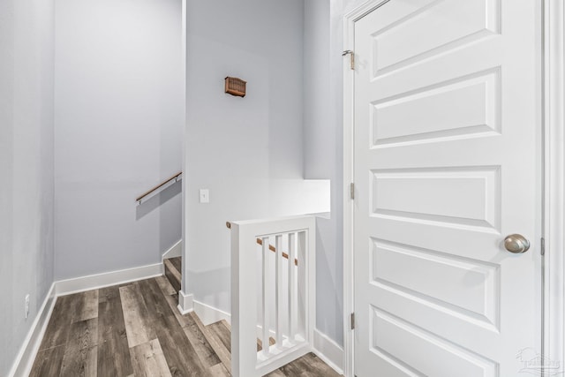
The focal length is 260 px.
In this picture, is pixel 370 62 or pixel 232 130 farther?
pixel 232 130

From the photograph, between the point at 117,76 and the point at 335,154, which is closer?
the point at 335,154

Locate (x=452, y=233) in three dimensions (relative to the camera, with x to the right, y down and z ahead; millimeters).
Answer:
(729, 193, 1126)

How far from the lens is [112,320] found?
2.21 meters

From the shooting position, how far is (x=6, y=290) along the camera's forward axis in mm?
1335

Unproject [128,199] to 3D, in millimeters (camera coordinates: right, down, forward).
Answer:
(-1790, 123, 3049)

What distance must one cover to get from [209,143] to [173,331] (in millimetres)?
1585

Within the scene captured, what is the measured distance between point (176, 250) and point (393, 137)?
2.99m

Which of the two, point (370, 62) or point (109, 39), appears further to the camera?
point (109, 39)

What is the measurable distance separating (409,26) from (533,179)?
876 millimetres

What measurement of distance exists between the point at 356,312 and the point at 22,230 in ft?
6.87

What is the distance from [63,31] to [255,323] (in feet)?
11.1

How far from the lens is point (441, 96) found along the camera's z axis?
115cm

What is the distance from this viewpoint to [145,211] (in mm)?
3164

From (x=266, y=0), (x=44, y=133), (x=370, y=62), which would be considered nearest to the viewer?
(x=370, y=62)

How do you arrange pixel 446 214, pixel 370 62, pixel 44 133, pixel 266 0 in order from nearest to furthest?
1. pixel 446 214
2. pixel 370 62
3. pixel 44 133
4. pixel 266 0

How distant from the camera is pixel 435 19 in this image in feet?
3.86

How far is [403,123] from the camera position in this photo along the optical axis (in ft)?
4.29

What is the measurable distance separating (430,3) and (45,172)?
3.03m

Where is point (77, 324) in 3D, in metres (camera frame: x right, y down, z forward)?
(-1.69, 1.12, 2.16)

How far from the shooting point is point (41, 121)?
2.10 meters

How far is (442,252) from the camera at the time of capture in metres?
1.16

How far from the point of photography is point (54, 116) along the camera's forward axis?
264cm
